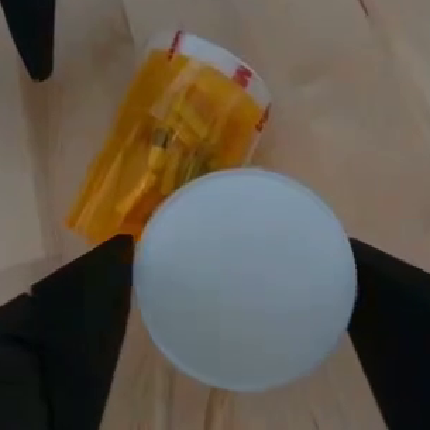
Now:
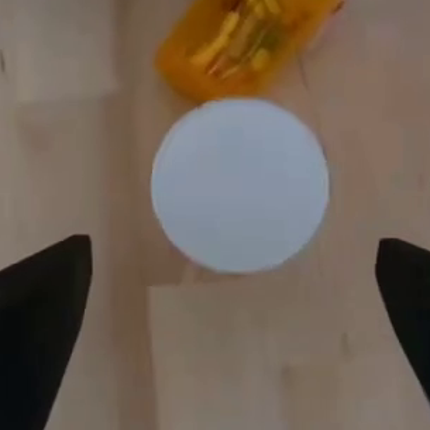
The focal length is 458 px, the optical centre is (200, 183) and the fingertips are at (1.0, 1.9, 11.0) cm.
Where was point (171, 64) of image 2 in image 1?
[93, 220]
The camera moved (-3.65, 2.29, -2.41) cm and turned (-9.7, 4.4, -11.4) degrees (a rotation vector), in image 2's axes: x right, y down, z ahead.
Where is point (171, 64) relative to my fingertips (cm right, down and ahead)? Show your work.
Same point in image 1: (93, 220)
Lens distortion: small
Corrected for the turn = (93, 220) rotated by (9.7, -4.4, 11.4) degrees = (57, 117)
Shift in x = 57 - 171 = -114 px
Pixels from centre = 57 - 200 = -143 px
Depth = (focal length × move right - pixels from centre × move ahead) / shift = (458 × (-3.65) - (-143) × (-2.41)) / (-114) = (-1671.7 - 344.63) / (-114) = -2016.33 / (-114) = 17.7 cm
Right of the camera = (x - centre x) × depth / focal length = (171 - 200) × 17.7 / 458 = -1.1 cm
Down from the camera = (y - centre y) × depth / focal length = (64 - 183) × 17.7 / 458 = -4.6 cm
From the fingertips = (right, down, depth) - fingertips = (-1.1, -4.6, 17.7) - (1.0, 1.9, 11.0) = (-2.1, -6.5, 6.7) cm
Between the fingers? no
